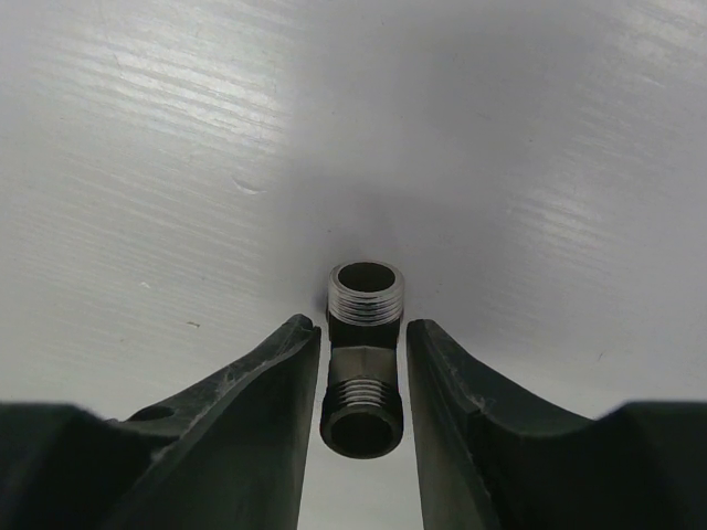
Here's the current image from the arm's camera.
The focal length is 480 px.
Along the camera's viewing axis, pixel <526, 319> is 159 mm out.
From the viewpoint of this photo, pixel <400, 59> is 118 mm away.
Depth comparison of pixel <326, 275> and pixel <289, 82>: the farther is pixel <326, 275>.
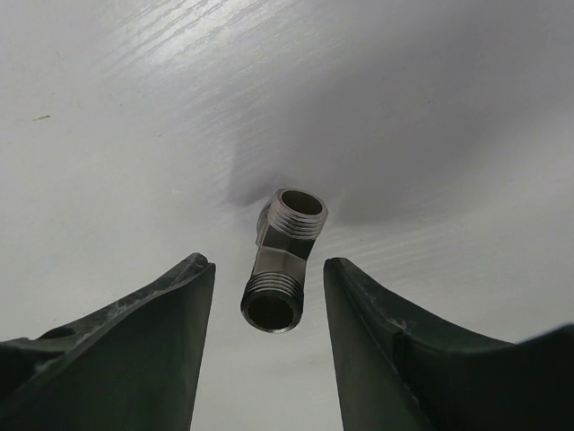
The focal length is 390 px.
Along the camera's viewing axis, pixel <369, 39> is 127 mm out.
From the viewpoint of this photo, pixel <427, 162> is 147 mm away.
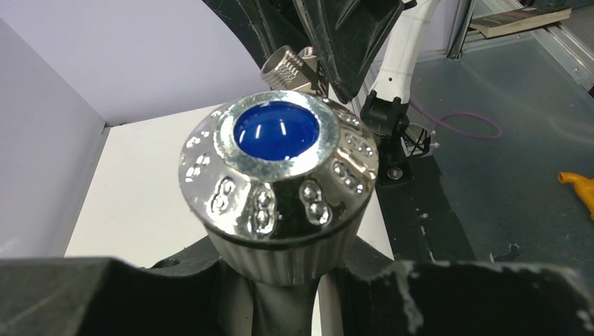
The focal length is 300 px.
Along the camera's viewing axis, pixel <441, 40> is 792 mm out.
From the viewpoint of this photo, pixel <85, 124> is 842 mm away.
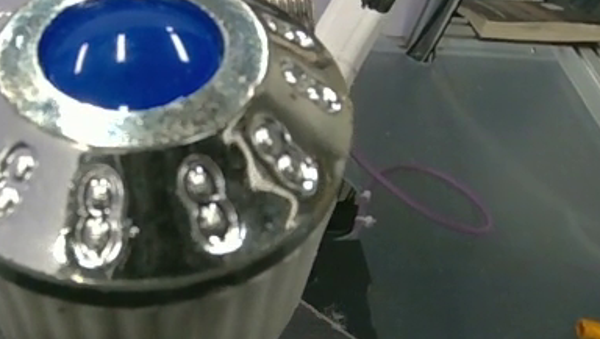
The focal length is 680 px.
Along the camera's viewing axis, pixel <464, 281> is 727 mm out.
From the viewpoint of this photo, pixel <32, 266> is 51 mm away.
